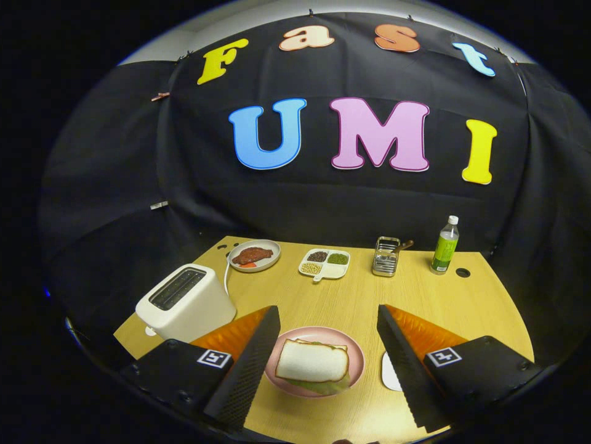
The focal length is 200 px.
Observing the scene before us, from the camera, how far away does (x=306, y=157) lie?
706 millimetres

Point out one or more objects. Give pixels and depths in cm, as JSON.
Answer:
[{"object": "white toaster", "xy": [186, 302], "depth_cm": 31.8}, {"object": "small metal rack", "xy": [385, 256], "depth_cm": 57.5}, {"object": "reddish meat slice", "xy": [254, 254], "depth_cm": 73.7}, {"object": "pink plate", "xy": [351, 349], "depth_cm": 31.6}, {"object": "white tray", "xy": [389, 373], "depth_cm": 24.2}, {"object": "green bottle", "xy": [444, 246], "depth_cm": 46.7}]

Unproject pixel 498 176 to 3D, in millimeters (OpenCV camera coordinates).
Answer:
(763, -225, 459)

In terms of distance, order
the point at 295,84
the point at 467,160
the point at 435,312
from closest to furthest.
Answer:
the point at 435,312
the point at 467,160
the point at 295,84

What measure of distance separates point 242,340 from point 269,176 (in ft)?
2.472

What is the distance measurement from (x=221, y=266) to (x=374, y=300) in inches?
21.59

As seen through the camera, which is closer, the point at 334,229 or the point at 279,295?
the point at 279,295

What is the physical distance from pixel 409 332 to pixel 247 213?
87.5 cm

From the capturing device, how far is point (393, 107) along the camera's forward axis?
522 millimetres

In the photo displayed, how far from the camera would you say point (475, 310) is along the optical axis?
1.039 ft

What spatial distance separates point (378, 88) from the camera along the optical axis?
19.95 inches

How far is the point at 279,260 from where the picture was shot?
71.8 cm

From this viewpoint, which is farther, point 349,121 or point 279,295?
point 349,121

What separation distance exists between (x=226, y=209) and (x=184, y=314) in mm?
694

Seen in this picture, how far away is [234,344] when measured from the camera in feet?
0.291

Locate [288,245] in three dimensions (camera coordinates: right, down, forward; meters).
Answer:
(-0.031, 0.108, 0.831)

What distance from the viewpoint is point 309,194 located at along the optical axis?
767 mm

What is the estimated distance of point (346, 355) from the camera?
29.5cm
